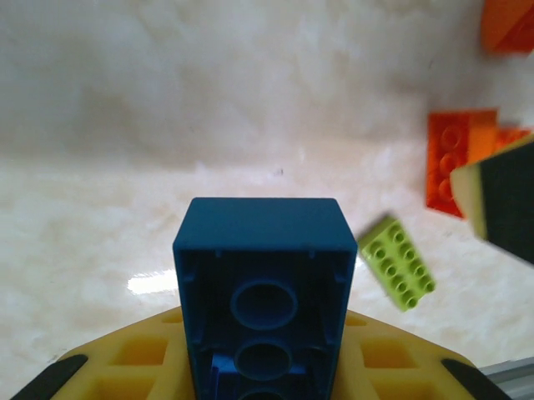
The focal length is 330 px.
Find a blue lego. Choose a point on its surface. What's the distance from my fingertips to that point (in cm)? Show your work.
Where the fingertips would meet: pixel (264, 322), depth ≈ 9.4 cm
Blue lego: pixel (265, 264), depth ≈ 6.2 cm
Ahead = object depth − fingertip depth = 6.2 − 9.4 = -3.2 cm
Right of the fingertips ≈ 0.0 cm
Down from the fingertips ≈ -2.3 cm
Total distance = √(ahead² + right² + down²) = √((-3.2)² + 0.0² + (-2.3)²) = 3.9 cm
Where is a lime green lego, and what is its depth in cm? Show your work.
Location: (390, 253)
Edge pixels: (377, 278), (416, 251)
Span in pixels = √((416 − 377)² + (278 − 251)²) = 47 px
Real span ≈ 3.1 cm
Depth = focal length × real span ÷ span in pixels = 330 × 3.1 ÷ 47 = 21.8 cm
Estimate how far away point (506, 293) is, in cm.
26.3
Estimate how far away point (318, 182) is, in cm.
19.6
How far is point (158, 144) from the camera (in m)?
0.168
